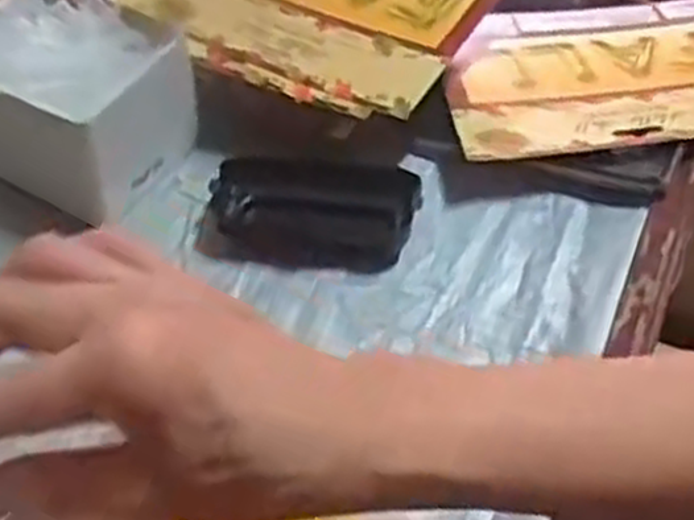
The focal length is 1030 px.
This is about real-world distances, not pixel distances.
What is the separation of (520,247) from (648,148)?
0.09 m

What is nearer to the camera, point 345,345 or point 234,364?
point 234,364

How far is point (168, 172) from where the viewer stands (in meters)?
0.59

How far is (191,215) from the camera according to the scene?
579mm

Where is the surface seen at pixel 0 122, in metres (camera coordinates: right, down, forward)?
(-0.192, -0.076, 0.562)

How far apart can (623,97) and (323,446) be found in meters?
0.36

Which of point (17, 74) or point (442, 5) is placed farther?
point (442, 5)

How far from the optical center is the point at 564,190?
1.868ft

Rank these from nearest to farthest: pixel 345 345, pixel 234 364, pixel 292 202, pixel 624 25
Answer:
1. pixel 234 364
2. pixel 345 345
3. pixel 292 202
4. pixel 624 25

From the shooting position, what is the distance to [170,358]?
11.88 inches

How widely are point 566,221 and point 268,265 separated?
16.3cm

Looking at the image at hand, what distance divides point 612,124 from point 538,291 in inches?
4.53

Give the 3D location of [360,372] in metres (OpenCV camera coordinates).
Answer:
(0.004, 0.035, 0.327)

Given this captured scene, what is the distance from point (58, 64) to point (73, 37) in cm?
2.1

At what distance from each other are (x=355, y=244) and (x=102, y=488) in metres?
0.26

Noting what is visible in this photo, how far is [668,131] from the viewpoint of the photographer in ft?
1.86

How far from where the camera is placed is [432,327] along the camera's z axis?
1.693 ft

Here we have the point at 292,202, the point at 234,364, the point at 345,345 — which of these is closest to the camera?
the point at 234,364

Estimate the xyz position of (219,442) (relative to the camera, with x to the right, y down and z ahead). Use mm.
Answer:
(-38, 54, 306)

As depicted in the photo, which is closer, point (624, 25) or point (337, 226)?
point (337, 226)

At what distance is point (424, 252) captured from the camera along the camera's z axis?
0.55 m

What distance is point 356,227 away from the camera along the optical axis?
0.55 meters

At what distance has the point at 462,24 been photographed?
0.60 meters
